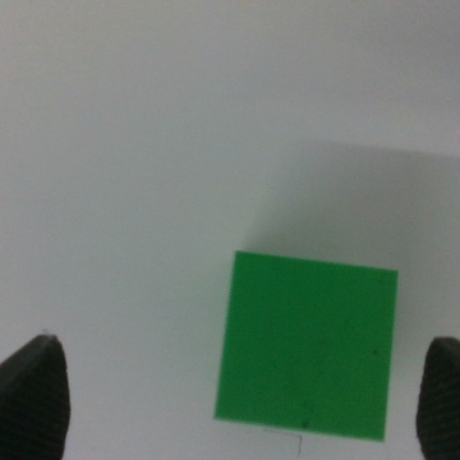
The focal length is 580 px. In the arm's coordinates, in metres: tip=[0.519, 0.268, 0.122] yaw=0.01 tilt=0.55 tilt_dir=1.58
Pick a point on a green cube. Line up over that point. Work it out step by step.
Green cube: pixel (311, 308)
Where the gripper would land: (230, 376)
Gap right in the picture ≈ 0.025 m
Gap up in the picture ≈ 0.020 m
Picture right, in the arm's axes = (cos(yaw), sin(yaw)) = (cos(0.01), sin(0.01)) = (1.000, 0.010)
Picture up, in the arm's axes = (-sin(yaw), cos(yaw)) = (-0.010, 1.000)
Move = gap right · picture right + gap up · picture up = 0.025 · (1.000, 0.010) + 0.020 · (-0.010, 1.000) = (0.025, 0.020) m
Target = tip + move = (0.519, 0.268) + (0.025, 0.020) = (0.544, 0.288) m
Length of the move = √(0.025² + 0.020²) = 0.032 m
Already lined up (within 0.02 m)? 0.032 ≥ 0.02, so no
